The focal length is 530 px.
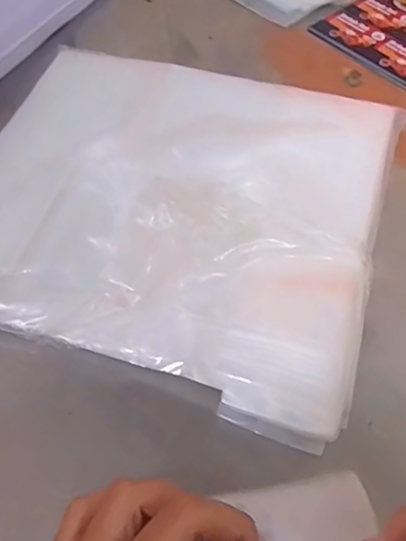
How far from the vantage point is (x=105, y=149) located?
0.329 m

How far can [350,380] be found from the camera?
26.0cm

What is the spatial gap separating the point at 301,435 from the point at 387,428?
0.049 meters

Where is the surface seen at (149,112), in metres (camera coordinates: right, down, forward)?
(-0.036, -0.105, 0.343)

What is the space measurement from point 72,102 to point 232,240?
0.504 ft

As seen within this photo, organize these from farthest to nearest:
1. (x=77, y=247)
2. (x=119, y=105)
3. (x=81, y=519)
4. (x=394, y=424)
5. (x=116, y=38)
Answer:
(x=116, y=38)
(x=119, y=105)
(x=77, y=247)
(x=394, y=424)
(x=81, y=519)

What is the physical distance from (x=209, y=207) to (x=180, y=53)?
20.8cm

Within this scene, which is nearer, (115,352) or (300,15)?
(115,352)

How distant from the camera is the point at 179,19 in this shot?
0.456 metres

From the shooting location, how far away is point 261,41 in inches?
17.37

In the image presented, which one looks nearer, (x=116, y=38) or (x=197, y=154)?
(x=197, y=154)

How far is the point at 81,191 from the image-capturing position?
1.042ft

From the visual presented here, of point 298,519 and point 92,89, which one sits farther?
point 92,89

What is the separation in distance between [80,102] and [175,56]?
4.97 inches

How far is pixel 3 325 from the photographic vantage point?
0.279 metres

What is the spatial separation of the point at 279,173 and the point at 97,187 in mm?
110

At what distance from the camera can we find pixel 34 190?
1.029ft

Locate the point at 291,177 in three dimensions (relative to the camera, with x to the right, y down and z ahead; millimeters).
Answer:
(52, -56, 315)

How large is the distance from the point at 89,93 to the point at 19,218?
10.4cm

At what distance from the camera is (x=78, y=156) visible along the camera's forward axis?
326 millimetres

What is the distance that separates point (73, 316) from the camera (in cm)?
28.3

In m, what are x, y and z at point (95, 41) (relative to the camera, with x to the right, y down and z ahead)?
(-0.091, -0.195, 0.433)

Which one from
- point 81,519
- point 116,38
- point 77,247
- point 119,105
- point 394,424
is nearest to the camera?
point 81,519
